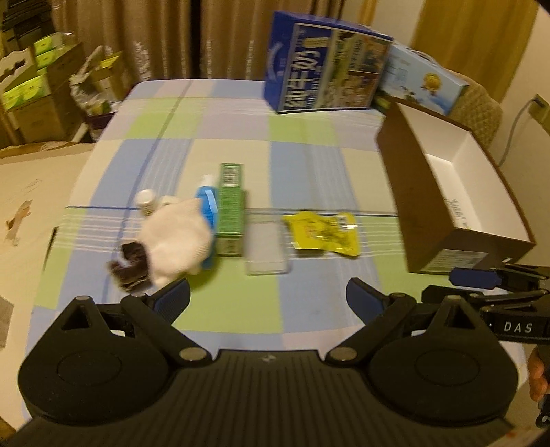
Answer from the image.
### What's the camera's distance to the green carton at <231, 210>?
0.30 metres

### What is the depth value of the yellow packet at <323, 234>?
0.35 metres

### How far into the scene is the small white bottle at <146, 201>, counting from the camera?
0.31 metres

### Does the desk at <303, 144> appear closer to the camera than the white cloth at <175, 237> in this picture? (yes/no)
no

